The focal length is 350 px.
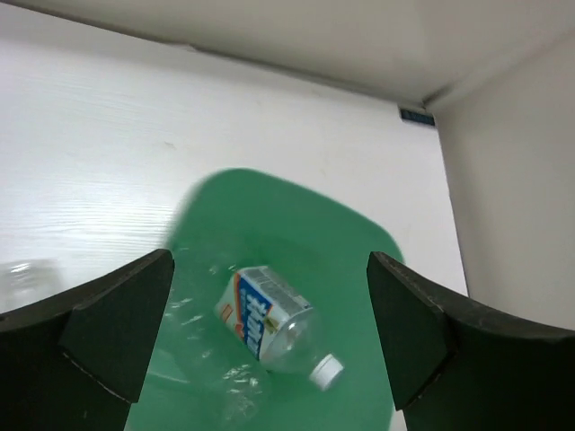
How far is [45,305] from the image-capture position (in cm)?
8.7

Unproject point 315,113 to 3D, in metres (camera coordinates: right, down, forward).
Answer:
(0.063, -0.190, 0.637)

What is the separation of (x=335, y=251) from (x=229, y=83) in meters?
0.362

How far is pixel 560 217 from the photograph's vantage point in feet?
2.027

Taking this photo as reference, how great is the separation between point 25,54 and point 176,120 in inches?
7.81

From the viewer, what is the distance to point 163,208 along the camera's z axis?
1.579 feet

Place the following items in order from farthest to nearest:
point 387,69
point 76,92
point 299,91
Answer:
point 387,69 → point 299,91 → point 76,92

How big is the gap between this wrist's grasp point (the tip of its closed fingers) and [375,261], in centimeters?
4.4

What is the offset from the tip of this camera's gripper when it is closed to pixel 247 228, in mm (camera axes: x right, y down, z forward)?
(-28, -7, 201)

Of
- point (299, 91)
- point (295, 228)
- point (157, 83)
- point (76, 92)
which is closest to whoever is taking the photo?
point (295, 228)

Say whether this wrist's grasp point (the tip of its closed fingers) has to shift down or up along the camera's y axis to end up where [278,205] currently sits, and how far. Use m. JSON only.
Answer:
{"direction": "up", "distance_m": 0.029}

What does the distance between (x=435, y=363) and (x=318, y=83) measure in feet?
2.098

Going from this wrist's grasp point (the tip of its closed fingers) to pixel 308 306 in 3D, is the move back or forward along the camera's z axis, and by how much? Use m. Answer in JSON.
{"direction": "forward", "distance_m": 0.180}

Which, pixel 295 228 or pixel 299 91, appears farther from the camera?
pixel 299 91

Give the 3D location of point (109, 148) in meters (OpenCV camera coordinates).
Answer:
(-0.229, -0.094, 0.467)

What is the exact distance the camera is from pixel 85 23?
0.505 m

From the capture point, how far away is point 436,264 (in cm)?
68.5

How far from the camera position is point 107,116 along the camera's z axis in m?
0.475

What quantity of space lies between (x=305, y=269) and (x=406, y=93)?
560 mm

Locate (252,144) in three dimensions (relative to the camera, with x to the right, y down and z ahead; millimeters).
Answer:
(-46, -120, 566)

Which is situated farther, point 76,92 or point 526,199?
point 526,199

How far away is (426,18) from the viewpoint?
0.555 metres

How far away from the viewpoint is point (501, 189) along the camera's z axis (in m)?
0.709

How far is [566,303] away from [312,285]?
52.0 centimetres

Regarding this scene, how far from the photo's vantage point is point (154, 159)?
19.34 inches

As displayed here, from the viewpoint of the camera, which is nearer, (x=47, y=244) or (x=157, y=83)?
(x=47, y=244)

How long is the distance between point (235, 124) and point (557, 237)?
59.7 centimetres
